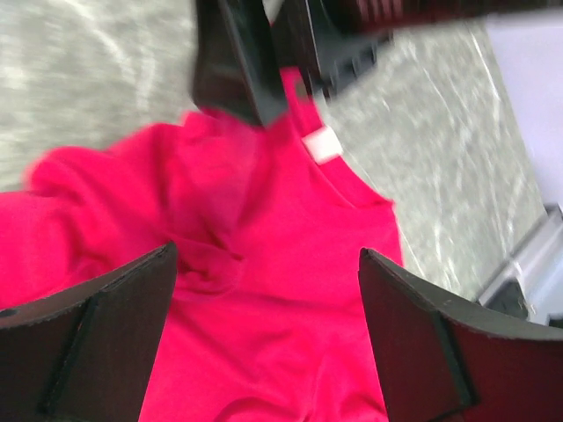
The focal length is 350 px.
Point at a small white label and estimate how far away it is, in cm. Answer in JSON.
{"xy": [323, 145], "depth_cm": 32.1}
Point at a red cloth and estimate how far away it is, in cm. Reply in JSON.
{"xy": [265, 342], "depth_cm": 28.4}
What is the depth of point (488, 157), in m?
0.486
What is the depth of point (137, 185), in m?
0.231
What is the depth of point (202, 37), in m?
0.169
